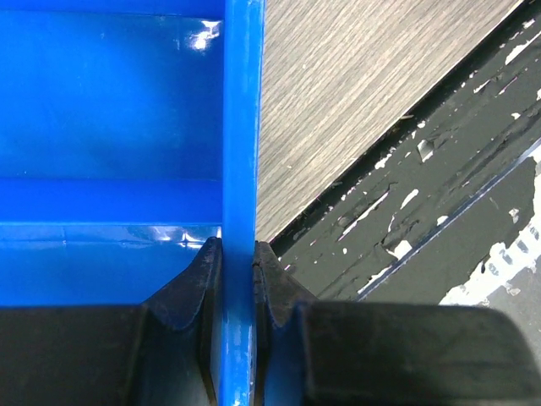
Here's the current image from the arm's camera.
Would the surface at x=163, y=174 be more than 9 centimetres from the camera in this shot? Yes.
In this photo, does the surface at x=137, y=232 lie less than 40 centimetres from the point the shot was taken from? Yes.
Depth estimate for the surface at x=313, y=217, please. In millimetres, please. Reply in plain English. The distance between the lens and the surface at x=313, y=217 is 222 millimetres.
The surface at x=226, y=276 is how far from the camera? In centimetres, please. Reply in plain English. The distance between the lens and the surface at x=226, y=276 is 12.1 centimetres.
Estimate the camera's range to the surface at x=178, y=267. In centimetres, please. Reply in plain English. The estimated depth of the surface at x=178, y=267 from the camera is 21.1 centimetres.
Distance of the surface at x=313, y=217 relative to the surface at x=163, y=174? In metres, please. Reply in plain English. The surface at x=313, y=217 lies at a distance from the surface at x=163, y=174 of about 0.091 metres.
